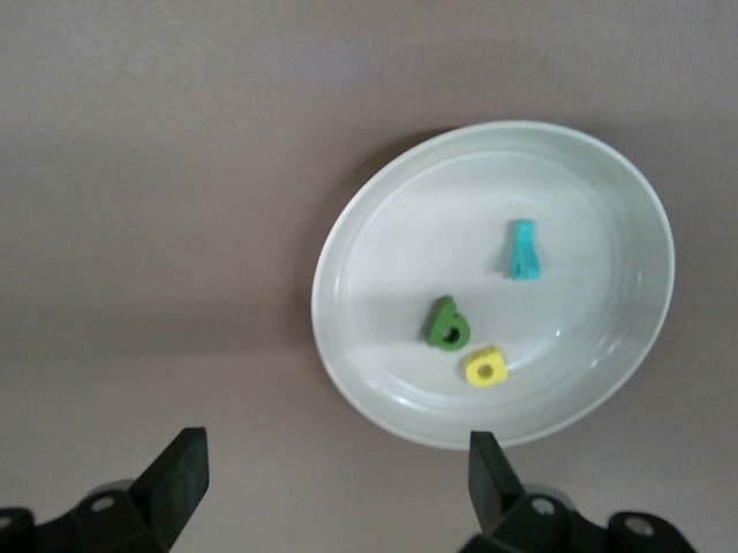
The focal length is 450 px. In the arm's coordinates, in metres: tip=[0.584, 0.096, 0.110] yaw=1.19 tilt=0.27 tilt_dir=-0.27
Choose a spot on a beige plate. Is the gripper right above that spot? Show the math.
Beige plate: pixel (495, 282)
Going straight down, the gripper lands at: (345, 318)
Gap right in the image: about 0.087 m
Gap up in the image: about 0.016 m
Image right, in the arm's axes = (cos(yaw), sin(yaw)) = (cos(1.19), sin(1.19)) = (0.372, 0.928)
Image up, in the arm's axes = (-sin(yaw), cos(yaw)) = (-0.928, 0.372)
Move = gap right * image right + gap up * image up = 0.087 * (0.372, 0.928) + 0.016 * (-0.928, 0.372) = (0.018, 0.087) m
New position = tip + move = (0.584, 0.096) + (0.018, 0.087) = (0.602, 0.183) m
Length of the move = sqrt(0.018^2 + 0.087^2) = 0.089 m
Lined up (within 0.02 m)? 0.089 >= 0.02, so no
